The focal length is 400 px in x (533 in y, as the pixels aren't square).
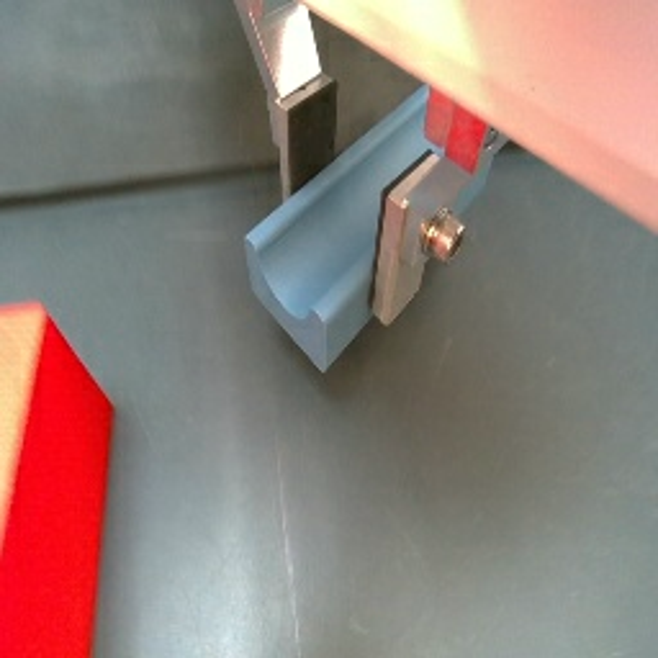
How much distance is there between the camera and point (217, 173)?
20.9cm

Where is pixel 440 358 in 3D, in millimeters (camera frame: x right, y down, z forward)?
(50, 8, 170)

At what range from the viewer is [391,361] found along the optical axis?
16.9cm

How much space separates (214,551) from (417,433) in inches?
3.17

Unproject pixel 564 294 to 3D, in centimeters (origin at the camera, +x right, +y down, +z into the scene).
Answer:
(11.3, -1.3, 18.5)

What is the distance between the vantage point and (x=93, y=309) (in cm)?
17.8

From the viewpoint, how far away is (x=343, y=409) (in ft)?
0.52

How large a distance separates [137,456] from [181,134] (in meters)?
0.12

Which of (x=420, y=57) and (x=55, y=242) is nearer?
(x=420, y=57)

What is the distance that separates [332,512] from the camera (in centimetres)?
14.2

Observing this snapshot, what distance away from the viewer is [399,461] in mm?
150

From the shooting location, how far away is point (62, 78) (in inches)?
7.50

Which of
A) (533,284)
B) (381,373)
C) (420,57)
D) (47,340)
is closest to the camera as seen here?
(420,57)

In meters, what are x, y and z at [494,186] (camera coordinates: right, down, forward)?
(0.093, -0.059, 0.215)

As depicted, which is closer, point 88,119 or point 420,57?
point 420,57

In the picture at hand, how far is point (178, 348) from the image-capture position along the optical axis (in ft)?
0.56

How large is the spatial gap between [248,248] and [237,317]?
0.05m

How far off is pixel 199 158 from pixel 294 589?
158 mm

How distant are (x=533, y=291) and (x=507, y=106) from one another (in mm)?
144

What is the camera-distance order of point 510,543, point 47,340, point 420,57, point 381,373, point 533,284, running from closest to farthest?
1. point 420,57
2. point 47,340
3. point 510,543
4. point 381,373
5. point 533,284

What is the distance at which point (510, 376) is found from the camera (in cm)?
16.7

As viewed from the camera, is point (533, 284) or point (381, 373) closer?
point (381, 373)

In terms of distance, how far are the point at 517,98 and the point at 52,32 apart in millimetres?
216
